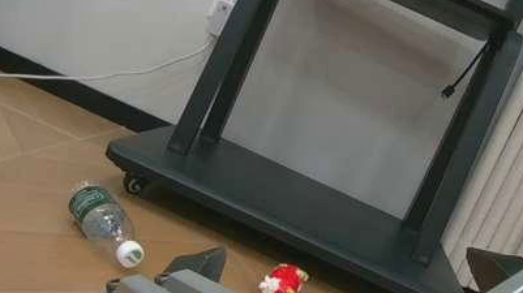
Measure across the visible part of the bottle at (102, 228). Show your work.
True size: about 5.7 cm
Edges: (89, 238), (124, 212)
Size in the image = sqrt((124 - 89)^2 + (238 - 212)^2) = 44 px
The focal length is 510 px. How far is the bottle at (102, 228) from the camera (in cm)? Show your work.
Depth = focal length * true size / size in the image = 510 * 5.7 / 44 = 66.1 cm
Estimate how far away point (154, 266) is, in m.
0.73
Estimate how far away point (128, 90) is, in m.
1.33
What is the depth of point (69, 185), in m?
0.87
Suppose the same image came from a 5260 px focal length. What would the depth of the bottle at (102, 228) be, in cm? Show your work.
Depth = focal length * true size / size in the image = 5260 * 5.7 / 44 = 681.4 cm
